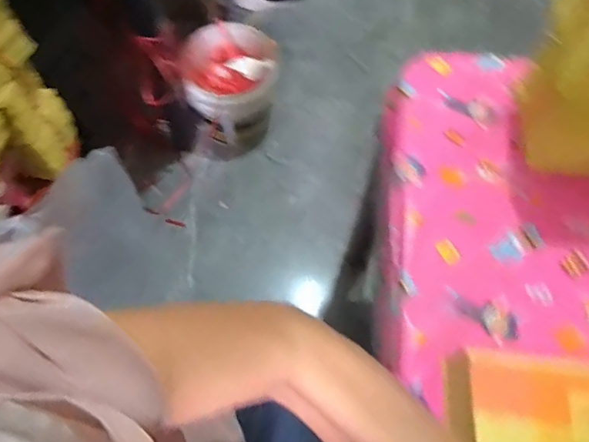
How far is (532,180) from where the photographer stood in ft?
1.922

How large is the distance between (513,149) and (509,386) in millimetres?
279

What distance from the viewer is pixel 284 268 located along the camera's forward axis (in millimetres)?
1367

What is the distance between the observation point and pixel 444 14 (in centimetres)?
165.3

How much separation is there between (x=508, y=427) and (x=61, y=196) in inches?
32.36

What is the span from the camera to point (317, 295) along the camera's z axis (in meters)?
1.345

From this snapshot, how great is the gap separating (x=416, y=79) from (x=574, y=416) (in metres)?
0.385

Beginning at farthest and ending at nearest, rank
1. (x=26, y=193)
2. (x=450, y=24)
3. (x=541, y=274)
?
(x=450, y=24)
(x=26, y=193)
(x=541, y=274)

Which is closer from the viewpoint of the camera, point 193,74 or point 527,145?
point 527,145

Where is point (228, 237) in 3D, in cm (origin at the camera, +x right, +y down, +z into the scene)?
(-18.9, 4.2, 136.2)

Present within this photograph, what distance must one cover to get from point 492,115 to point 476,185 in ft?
0.322

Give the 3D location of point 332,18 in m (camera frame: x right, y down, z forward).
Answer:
(0.131, -0.719, 1.686)

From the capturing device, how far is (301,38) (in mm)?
1687

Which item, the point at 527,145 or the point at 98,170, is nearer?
the point at 527,145

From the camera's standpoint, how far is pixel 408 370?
0.513 m

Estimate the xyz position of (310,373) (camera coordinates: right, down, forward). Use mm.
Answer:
(8, 92, 318)

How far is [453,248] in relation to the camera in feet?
1.829

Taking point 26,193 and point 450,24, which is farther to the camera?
point 450,24

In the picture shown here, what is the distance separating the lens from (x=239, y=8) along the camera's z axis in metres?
1.588

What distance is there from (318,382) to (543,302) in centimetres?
32.4

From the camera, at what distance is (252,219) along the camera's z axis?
1.382 m

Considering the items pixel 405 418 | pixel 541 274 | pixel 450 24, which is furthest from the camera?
pixel 450 24

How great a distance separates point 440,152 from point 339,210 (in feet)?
2.625
